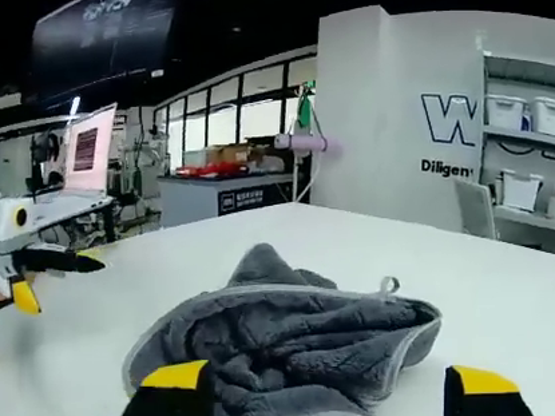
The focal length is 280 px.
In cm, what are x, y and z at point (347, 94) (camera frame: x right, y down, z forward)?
(63.5, -112.7, 253.7)

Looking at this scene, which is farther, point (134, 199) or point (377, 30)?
point (134, 199)

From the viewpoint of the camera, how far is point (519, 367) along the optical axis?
0.196 meters

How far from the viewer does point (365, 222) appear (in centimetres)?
88.6

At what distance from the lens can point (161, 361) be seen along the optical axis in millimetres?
254

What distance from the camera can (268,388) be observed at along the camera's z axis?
207 mm

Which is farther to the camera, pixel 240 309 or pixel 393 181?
pixel 393 181

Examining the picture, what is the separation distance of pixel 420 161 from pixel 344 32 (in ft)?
5.030

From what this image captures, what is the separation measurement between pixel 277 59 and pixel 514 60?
3.245 meters

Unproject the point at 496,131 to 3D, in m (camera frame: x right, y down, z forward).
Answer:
(1.338, -0.530, 1.327)

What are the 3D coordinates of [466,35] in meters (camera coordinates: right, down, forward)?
(1.576, -1.644, 1.761)

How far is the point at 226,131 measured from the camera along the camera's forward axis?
487.6cm

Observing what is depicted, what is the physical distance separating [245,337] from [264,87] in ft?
14.192

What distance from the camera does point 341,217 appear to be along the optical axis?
3.187 ft

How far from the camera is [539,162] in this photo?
1.505 metres

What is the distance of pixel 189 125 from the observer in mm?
5754

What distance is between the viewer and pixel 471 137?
6.309ft

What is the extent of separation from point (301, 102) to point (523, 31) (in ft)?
7.291

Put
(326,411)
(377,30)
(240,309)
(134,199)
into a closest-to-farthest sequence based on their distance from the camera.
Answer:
1. (326,411)
2. (240,309)
3. (377,30)
4. (134,199)

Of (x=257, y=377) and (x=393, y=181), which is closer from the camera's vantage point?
(x=257, y=377)

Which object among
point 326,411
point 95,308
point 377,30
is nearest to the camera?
point 326,411

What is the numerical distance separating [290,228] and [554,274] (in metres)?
0.741

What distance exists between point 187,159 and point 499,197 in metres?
2.959
